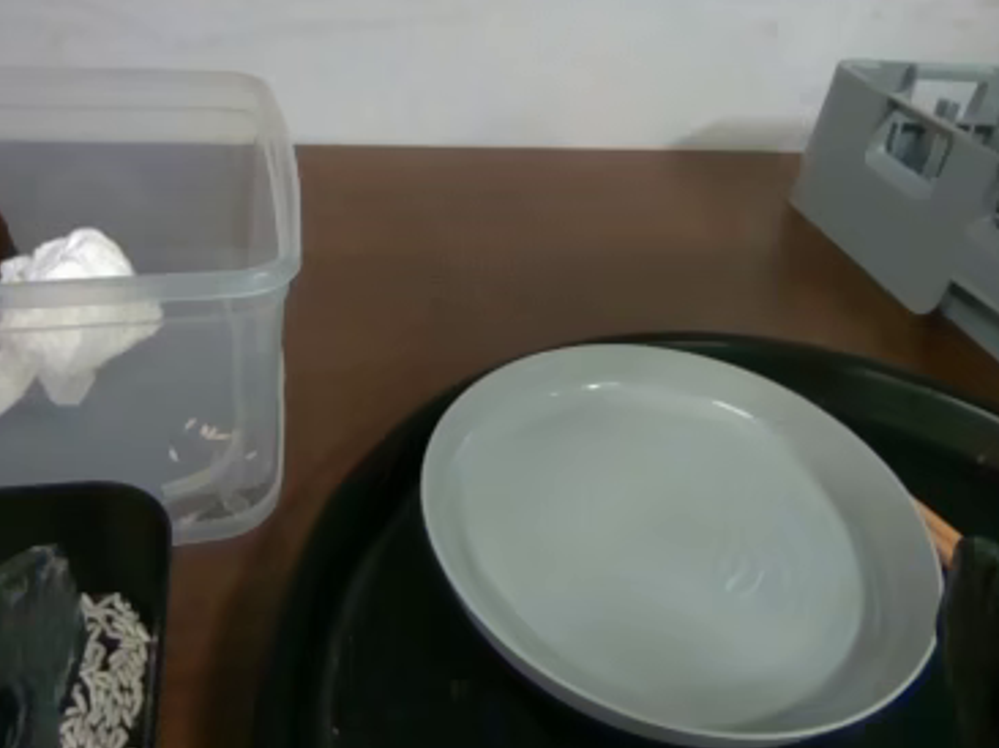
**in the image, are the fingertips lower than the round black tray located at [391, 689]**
No.

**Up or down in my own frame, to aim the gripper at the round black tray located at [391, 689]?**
Shift down.

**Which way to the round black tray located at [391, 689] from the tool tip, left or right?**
My answer: left.

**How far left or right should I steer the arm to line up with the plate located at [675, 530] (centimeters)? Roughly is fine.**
Probably 6 centimeters right.

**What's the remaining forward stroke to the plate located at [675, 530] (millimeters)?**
Roughly 193 millimeters.

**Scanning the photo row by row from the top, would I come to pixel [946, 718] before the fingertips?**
No.

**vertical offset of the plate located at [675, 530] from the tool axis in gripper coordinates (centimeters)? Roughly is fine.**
The gripper should go 17 centimeters down.

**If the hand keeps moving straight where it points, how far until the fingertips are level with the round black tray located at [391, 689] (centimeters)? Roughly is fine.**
12 centimeters from the fingertips.

